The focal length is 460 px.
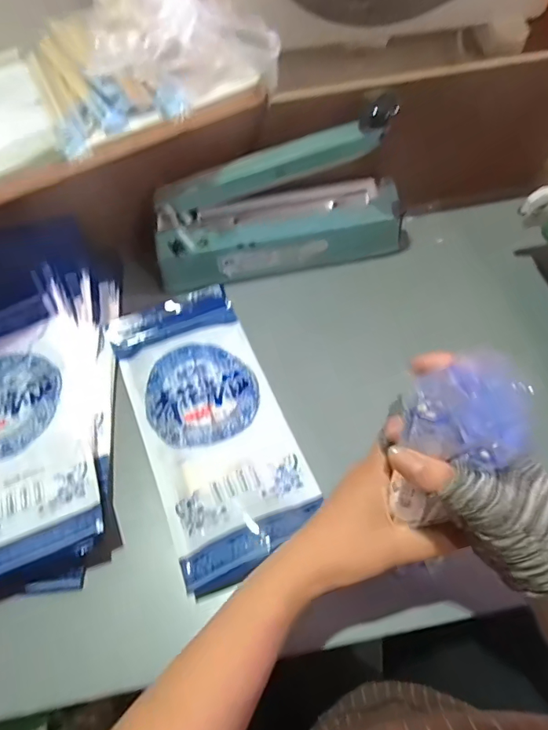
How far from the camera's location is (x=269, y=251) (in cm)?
56.3

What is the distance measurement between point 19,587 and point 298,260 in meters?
0.45

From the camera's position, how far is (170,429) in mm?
460

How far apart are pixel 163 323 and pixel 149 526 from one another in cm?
23.6

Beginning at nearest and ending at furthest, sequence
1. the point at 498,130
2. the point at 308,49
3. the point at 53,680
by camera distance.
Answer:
the point at 53,680, the point at 308,49, the point at 498,130

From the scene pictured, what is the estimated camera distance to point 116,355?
1.717ft

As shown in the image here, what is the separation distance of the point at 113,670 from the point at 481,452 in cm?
35.0

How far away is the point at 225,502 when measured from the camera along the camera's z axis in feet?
1.34

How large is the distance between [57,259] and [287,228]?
0.27 meters

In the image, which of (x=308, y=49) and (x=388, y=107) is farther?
(x=308, y=49)

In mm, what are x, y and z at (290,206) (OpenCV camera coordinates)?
(19, -187, 541)

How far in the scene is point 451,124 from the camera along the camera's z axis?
0.83m

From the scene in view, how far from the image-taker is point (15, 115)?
448 mm

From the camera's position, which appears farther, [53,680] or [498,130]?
[498,130]

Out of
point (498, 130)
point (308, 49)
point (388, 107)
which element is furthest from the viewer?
point (498, 130)

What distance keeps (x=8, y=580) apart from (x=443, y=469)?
38.5 centimetres

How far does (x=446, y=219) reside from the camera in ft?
1.98

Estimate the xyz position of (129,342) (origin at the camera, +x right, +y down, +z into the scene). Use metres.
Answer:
(-0.168, -0.026, 0.531)

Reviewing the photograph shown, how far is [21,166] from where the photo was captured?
0.40 m

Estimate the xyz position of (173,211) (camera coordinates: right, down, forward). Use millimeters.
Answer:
(-112, -172, 513)

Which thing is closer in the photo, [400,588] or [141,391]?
[400,588]

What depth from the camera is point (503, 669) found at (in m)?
0.45

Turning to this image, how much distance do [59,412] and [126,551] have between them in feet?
0.51
